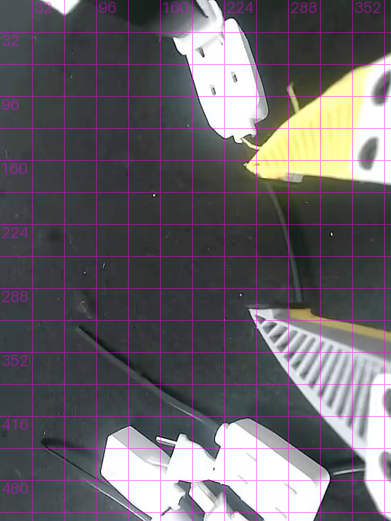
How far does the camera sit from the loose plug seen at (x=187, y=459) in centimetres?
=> 20.4 cm
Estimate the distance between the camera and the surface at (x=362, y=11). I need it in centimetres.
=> 16.1 cm
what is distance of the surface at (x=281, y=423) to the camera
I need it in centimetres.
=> 18.8 cm
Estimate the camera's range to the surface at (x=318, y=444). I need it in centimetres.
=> 17.9 cm
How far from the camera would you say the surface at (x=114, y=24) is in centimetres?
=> 24.2 cm
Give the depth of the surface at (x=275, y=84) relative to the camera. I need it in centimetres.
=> 18.4 cm
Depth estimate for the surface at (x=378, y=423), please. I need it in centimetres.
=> 7.1 cm
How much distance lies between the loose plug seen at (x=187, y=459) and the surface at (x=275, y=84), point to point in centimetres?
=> 20.2 cm
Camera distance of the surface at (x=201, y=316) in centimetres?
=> 21.2 cm
